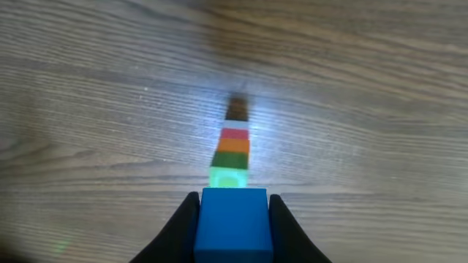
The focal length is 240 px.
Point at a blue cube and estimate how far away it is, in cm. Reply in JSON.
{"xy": [232, 238], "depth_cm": 7.2}
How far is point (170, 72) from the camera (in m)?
0.240
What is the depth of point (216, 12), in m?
0.222
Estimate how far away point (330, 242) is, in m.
0.303
